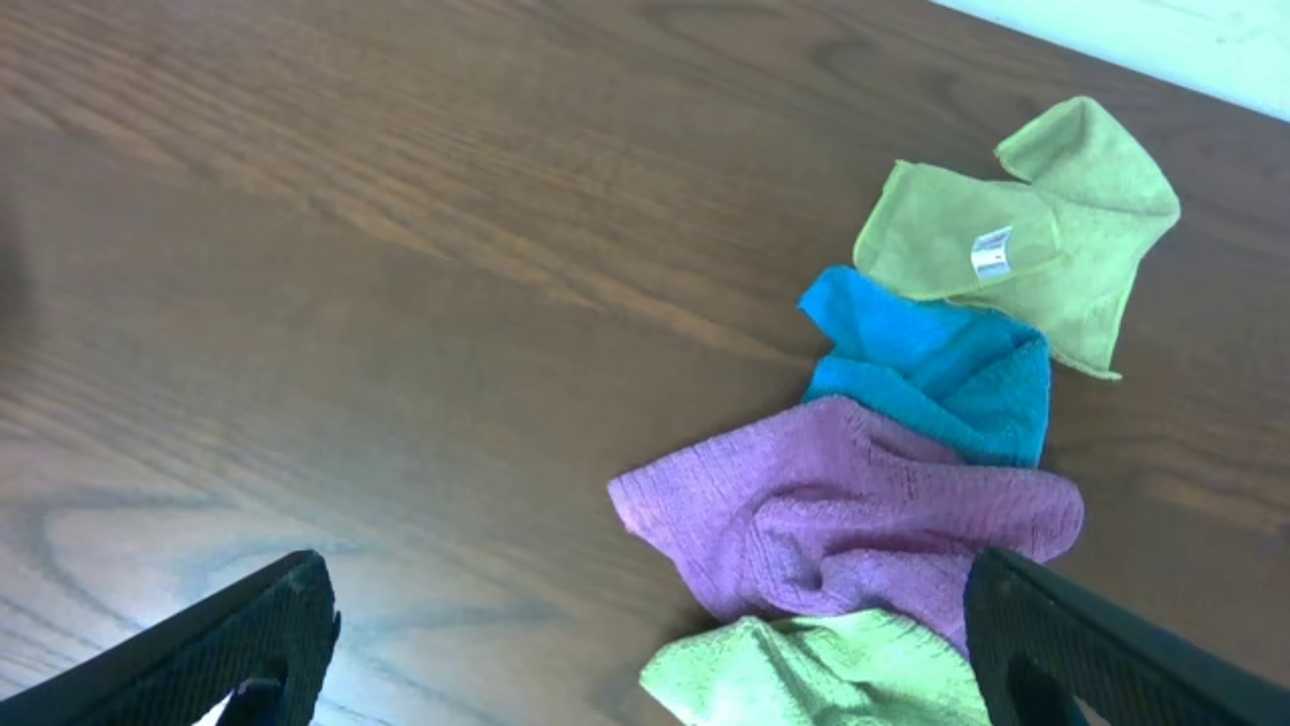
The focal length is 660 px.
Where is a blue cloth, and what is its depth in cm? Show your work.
Position in the image: (938, 361)
Edge pixels: (832, 341), (1046, 405)
Apparent size = √((1046 - 832)² + (405 - 341)²) = 223 px
Real size ≈ 13.0 cm
Distance from the camera = focal length · real size / apparent size = 660 · 13.0 / 223 = 38.5 cm
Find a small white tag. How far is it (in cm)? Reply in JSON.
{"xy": [992, 243], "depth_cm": 41.5}
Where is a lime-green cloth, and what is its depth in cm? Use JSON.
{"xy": [857, 668], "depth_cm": 32.9}
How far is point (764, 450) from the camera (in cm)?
36.0
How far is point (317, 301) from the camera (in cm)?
40.3
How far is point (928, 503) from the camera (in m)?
0.336
